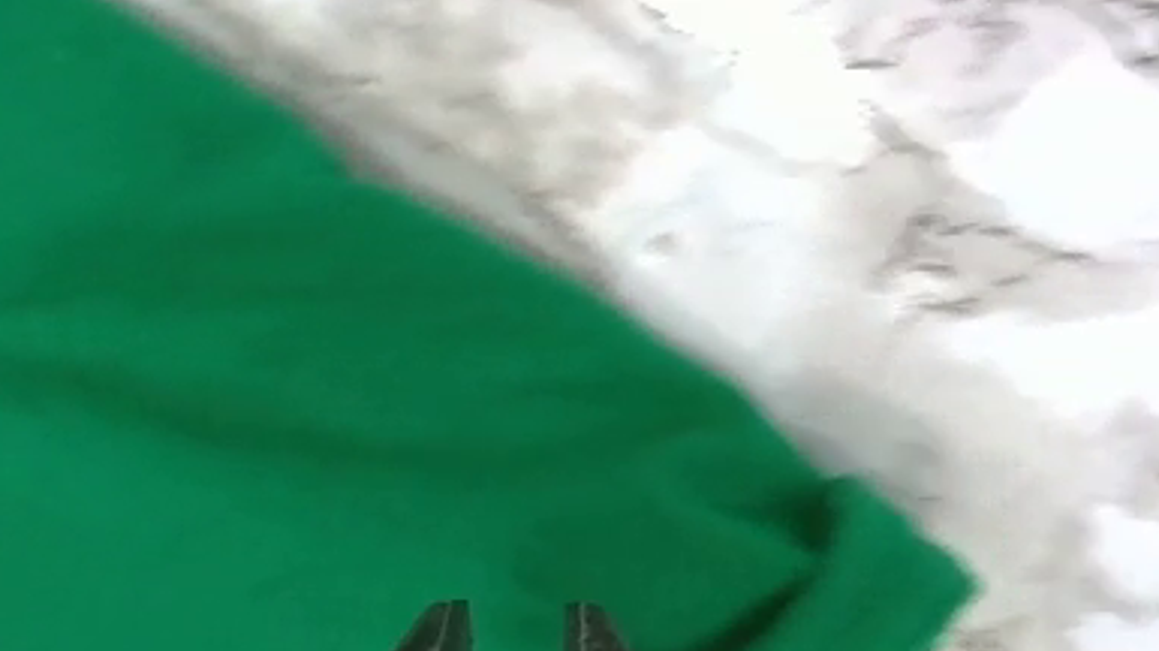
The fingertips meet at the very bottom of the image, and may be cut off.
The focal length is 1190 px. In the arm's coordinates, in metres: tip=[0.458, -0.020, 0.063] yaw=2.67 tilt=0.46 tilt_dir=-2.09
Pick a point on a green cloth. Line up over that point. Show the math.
Green cloth: at (52, 423)
Where the gripper would land: (519, 510)
Error right in the picture: about -0.068 m
Error up in the picture: about 0.016 m
Picture right, in the arm's axes = (cos(yaw), sin(yaw)) = (cos(2.67), sin(2.67)) = (-0.891, 0.454)
Picture up, in the arm's axes = (-sin(yaw), cos(yaw)) = (-0.454, -0.891)
Move = error right * picture right + error up * picture up = -0.068 * (-0.891, 0.454) + 0.016 * (-0.454, -0.891) = (0.053, -0.045) m
New position = tip + move = (0.458, -0.020) + (0.053, -0.045) = (0.511, -0.065) m
Length of the move = sqrt(0.053^2 + (-0.045)^2) = 0.070 m
Lined up before the move (within 0.02 m)? 0.070 >= 0.02, so no
